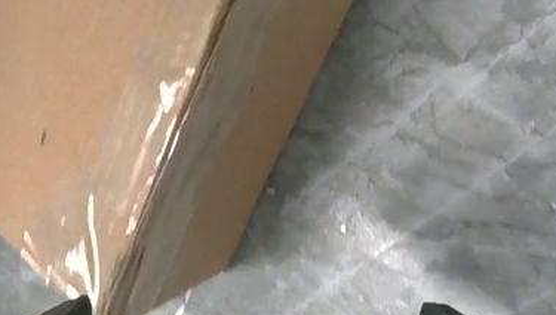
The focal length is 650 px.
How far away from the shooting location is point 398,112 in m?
0.190

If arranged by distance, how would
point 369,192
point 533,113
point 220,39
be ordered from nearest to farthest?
1. point 220,39
2. point 533,113
3. point 369,192

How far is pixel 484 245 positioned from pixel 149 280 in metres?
0.095

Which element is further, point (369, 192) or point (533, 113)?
point (369, 192)

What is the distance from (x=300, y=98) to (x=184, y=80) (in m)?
0.058

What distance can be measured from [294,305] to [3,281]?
16.5cm

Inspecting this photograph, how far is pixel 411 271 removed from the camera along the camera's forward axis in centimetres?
19.2

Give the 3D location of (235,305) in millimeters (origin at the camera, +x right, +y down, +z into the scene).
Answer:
(-16, 54, 230)

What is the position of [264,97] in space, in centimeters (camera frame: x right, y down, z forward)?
(-0.4, -1.6, 17.9)

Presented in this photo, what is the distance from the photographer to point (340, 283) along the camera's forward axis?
0.675 feet

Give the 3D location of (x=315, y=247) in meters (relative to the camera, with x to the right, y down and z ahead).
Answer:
(0.012, 0.030, 0.210)

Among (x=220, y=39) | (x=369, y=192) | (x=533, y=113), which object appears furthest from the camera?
(x=369, y=192)

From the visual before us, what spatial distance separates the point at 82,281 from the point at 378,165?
0.302 feet

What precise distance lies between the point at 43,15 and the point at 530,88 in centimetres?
12.9

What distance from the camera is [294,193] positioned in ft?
0.696

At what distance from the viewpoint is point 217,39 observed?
0.147 meters

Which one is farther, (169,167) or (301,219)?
(301,219)

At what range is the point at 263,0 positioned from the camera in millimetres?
152

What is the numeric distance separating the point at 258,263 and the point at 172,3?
10.2cm

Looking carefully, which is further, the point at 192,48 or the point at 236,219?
the point at 236,219

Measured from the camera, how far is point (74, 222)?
0.174 meters

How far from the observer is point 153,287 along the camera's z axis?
7.14 inches

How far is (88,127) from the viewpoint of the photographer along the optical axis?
0.565 feet
